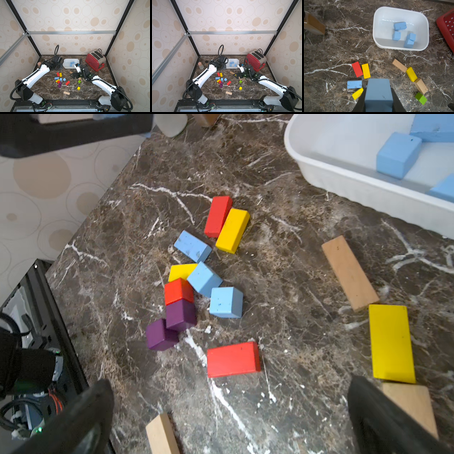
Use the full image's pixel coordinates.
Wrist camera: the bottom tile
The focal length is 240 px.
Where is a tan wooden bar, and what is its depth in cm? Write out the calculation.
Location: (350, 273)
Edge pixels: (338, 279), (361, 267)
Span in the image = sqrt((361 - 338)**2 + (279 - 267)**2) = 26 px
Actual span ~ 2.6 cm
Depth = focal length * actual span / span in the image = 240 * 2.6 / 26 = 24.0 cm
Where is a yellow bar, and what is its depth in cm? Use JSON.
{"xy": [391, 341], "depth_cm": 21.2}
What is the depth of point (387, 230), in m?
0.261
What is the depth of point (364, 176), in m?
0.224
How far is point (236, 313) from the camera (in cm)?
28.7
